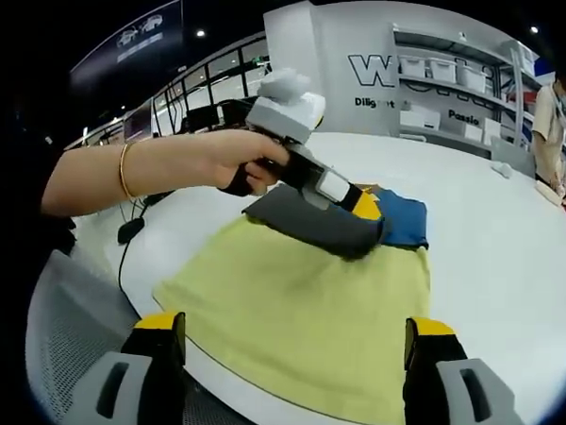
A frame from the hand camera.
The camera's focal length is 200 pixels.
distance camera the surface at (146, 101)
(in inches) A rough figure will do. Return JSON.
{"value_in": 21}

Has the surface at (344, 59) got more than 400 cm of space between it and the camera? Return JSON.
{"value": false}

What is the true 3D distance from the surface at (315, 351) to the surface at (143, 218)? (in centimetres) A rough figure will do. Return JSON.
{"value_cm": 58}

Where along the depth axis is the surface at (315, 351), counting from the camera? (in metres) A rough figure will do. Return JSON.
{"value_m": 0.16}

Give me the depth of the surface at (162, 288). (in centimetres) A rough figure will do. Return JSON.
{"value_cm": 26}

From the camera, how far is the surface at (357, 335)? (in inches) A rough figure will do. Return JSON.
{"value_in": 6}

